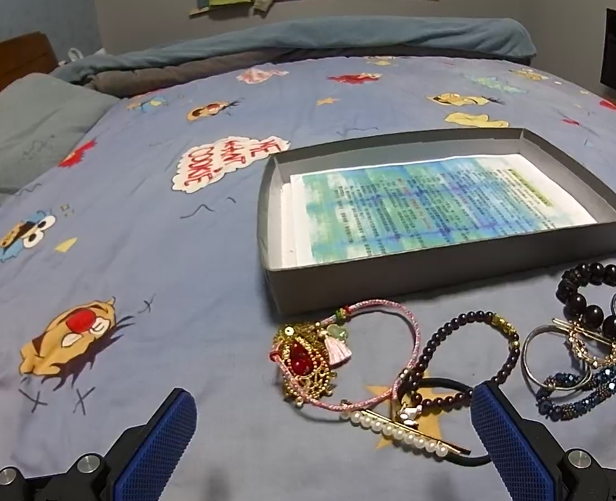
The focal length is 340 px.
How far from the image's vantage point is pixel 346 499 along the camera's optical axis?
12.1 centimetres

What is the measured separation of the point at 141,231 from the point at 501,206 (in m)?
0.34

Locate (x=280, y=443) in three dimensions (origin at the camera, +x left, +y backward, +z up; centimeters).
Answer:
(1.4, -14.5, -9.1)

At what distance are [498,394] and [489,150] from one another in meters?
0.34

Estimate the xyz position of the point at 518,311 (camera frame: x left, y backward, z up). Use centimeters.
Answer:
(-13.0, -18.0, -3.4)

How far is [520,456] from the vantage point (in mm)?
62

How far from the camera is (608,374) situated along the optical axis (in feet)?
0.42

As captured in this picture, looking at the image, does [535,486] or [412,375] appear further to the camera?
[412,375]

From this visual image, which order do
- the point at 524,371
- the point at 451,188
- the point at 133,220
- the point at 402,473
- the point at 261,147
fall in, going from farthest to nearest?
the point at 261,147 > the point at 133,220 > the point at 451,188 > the point at 524,371 > the point at 402,473

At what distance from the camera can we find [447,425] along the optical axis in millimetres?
142

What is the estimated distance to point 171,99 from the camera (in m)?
0.81

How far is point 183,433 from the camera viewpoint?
0.308 ft

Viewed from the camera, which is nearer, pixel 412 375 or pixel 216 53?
pixel 412 375

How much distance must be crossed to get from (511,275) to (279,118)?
448mm

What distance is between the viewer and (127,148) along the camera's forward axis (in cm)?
55.1

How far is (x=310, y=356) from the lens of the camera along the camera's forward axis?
0.579 feet

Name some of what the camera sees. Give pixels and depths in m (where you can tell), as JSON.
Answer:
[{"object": "printed sheet", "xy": [423, 210], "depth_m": 0.279}, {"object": "black hair tie", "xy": [468, 460]}, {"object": "bedspread", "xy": [112, 237], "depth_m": 0.320}, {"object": "grey tray", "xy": [446, 274], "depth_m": 0.197}]

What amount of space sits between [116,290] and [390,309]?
0.22m
